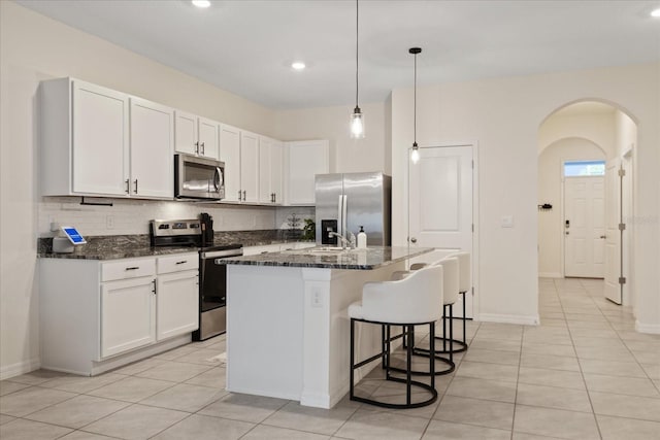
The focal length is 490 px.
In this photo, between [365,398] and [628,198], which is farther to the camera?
[628,198]

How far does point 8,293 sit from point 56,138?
1.22 metres

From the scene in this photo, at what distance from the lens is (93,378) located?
3.62 meters

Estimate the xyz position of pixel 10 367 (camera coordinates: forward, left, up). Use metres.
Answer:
(3.63, 2.38, -1.10)

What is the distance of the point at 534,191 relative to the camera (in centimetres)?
545

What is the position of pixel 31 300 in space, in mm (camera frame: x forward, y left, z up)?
(3799, 2328, -627)

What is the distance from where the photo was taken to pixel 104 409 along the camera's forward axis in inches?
118

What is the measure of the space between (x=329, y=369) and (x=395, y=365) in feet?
3.53

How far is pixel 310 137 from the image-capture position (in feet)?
23.5

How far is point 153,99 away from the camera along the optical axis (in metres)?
4.99

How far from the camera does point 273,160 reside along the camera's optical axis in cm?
667

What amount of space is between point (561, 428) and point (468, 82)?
407 centimetres

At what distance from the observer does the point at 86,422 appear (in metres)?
2.80

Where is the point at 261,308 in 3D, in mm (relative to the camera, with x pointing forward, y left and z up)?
(3205, 451, -583)

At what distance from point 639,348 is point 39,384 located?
4.94 meters

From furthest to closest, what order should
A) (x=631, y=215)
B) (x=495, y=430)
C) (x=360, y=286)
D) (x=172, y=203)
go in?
1. (x=631, y=215)
2. (x=172, y=203)
3. (x=360, y=286)
4. (x=495, y=430)

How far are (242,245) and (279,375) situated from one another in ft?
7.92

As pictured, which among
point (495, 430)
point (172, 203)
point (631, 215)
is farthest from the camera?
point (631, 215)

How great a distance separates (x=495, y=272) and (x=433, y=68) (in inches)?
94.2

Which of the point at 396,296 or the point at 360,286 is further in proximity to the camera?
the point at 360,286

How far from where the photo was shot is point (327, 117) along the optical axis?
7074mm

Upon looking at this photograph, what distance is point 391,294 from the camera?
2947mm

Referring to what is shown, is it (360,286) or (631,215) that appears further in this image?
(631,215)
